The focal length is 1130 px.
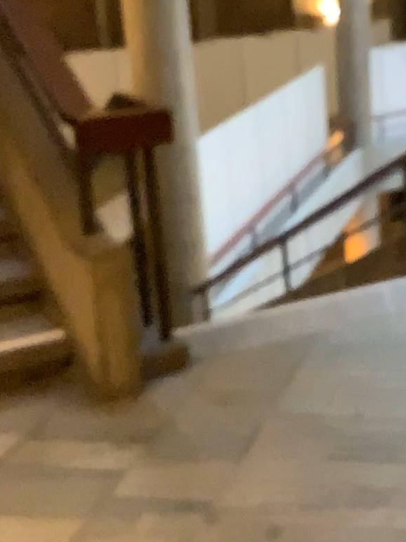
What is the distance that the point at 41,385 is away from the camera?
3.95 meters

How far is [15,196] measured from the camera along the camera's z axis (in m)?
3.93

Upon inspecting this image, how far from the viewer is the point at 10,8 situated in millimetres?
4169

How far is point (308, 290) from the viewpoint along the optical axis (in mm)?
4741

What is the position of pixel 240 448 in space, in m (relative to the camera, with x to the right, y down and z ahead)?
(0.11, 0.52, 3.36)

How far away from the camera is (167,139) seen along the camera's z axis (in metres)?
3.74

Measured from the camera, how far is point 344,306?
14.8 feet

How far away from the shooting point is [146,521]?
3000 mm

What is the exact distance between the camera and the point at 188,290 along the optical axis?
13.5 ft

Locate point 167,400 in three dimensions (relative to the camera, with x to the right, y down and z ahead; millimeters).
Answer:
(-115, 423, 3746)

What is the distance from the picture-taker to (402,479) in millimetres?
3065
